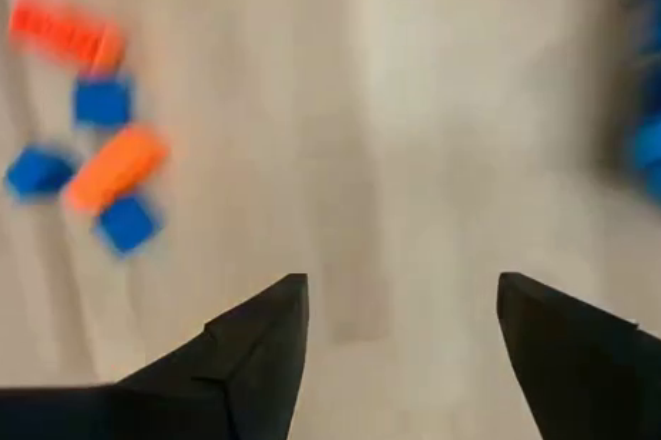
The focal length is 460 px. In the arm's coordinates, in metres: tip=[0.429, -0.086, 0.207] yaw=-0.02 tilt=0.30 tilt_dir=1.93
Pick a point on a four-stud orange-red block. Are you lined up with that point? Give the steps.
Four-stud orange-red block: pixel (53, 26)
Spot straight below the gripper: (416, 214)
Offset right in the image ≈ -0.238 m
Offset up in the image ≈ 0.122 m
Image right, in the arm's axes = (cos(yaw), sin(yaw)) = (cos(-0.02), sin(-0.02)) = (1.000, -0.020)
Image up, in the arm's axes = (-sin(yaw), cos(yaw)) = (0.020, 1.000)
Move = offset right * image right + offset up * image up = -0.238 * (1.000, -0.020) + 0.122 * (0.020, 1.000) = (-0.236, 0.127) m
Target = tip + move = (0.429, -0.086) + (-0.236, 0.127) = (0.193, 0.041) m
Length of the move = sqrt((-0.236)^2 + 0.127^2) = 0.268 m
Lined up (within 0.02 m)? 0.268 >= 0.02, so no
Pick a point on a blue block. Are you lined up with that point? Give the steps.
Blue block: pixel (128, 225)
Spot straight below the gripper: (416, 214)
Offset right in the image ≈ -0.194 m
Offset up in the image ≈ -0.009 m
Image right, in the arm's axes = (cos(yaw), sin(yaw)) = (cos(-0.02), sin(-0.02)) = (1.000, -0.020)
Image up, in the arm's axes = (-sin(yaw), cos(yaw)) = (0.020, 1.000)
Move = offset right * image right + offset up * image up = -0.194 * (1.000, -0.020) + (-0.009) * (0.020, 1.000) = (-0.194, -0.005) m
Target = tip + move = (0.429, -0.086) + (-0.194, -0.005) = (0.235, -0.091) m
Length of the move = sqrt((-0.194)^2 + (-0.005)^2) = 0.194 m
Lined up (within 0.02 m)? 0.194 >= 0.02, so no
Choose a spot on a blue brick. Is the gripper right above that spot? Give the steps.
Blue brick: pixel (40, 173)
Spot straight below the gripper: (416, 214)
Offset right in the image ≈ -0.246 m
Offset up in the image ≈ 0.026 m
Image right, in the arm's axes = (cos(yaw), sin(yaw)) = (cos(-0.02), sin(-0.02)) = (1.000, -0.020)
Image up, in the arm's axes = (-sin(yaw), cos(yaw)) = (0.020, 1.000)
Move = offset right * image right + offset up * image up = -0.246 * (1.000, -0.020) + 0.026 * (0.020, 1.000) = (-0.245, 0.031) m
Target = tip + move = (0.429, -0.086) + (-0.245, 0.031) = (0.184, -0.055) m
Length of the move = sqrt((-0.245)^2 + 0.031^2) = 0.247 m
Lined up (within 0.02 m)? 0.247 >= 0.02, so no
